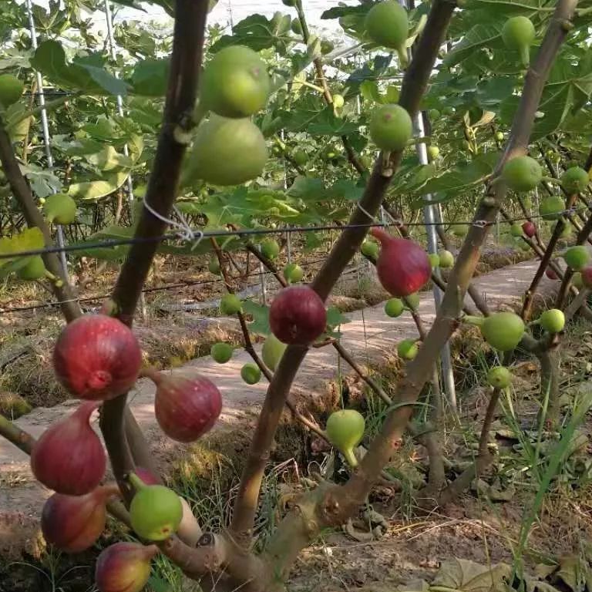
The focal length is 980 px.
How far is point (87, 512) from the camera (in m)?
0.533
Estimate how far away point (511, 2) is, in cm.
78.7
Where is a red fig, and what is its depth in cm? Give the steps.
Pixel: (70, 454)
Endpoints: (59, 492), (85, 401)
Size in pixels = sqrt((85 - 59)**2 + (492 - 401)**2) = 95 px
Actual size ~ 4.7 cm
Depth = focal length * actual size / size in pixels = 980 * 4.7 / 95 = 48.5 cm
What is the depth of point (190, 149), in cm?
44.2
